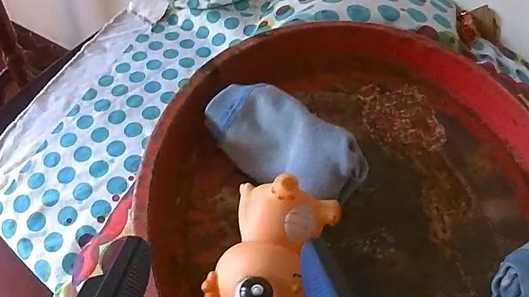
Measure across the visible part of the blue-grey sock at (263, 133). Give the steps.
Actual size ~ 10.2 cm
Edges: (211, 100), (354, 190)
Apparent size = sqrt((354 - 211)**2 + (190 - 100)**2) = 169 px
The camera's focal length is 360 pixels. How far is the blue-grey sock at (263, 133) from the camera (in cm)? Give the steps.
Depth = focal length * actual size / apparent size = 360 * 10.2 / 169 = 21.7 cm
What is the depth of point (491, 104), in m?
0.249
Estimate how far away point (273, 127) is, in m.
0.199
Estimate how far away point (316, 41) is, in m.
0.273
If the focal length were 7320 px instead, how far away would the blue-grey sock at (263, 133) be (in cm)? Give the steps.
Depth = focal length * actual size / apparent size = 7320 * 10.2 / 169 = 441.8 cm
